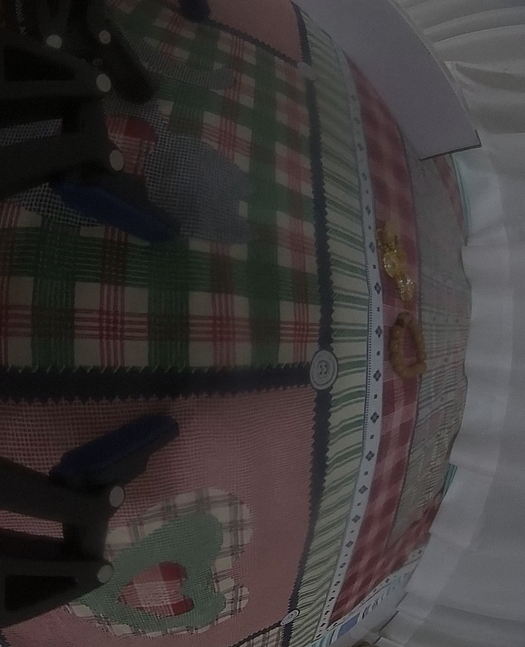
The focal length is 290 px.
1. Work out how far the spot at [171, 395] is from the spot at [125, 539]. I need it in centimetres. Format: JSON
{"result_cm": 7.6}
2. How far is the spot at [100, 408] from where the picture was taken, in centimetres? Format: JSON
{"result_cm": 9.6}
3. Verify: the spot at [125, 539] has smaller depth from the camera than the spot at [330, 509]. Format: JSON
{"result": true}
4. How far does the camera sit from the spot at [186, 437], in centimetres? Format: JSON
{"result_cm": 11.7}
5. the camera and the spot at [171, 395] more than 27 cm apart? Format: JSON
{"result": false}
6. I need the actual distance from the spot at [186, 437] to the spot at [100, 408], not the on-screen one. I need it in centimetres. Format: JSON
{"result_cm": 4.0}
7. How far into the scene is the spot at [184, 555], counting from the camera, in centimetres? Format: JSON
{"result_cm": 11.1}
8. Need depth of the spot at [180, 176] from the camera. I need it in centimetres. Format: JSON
{"result_cm": 11.7}
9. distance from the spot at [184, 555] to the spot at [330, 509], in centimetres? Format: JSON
{"result_cm": 11.7}
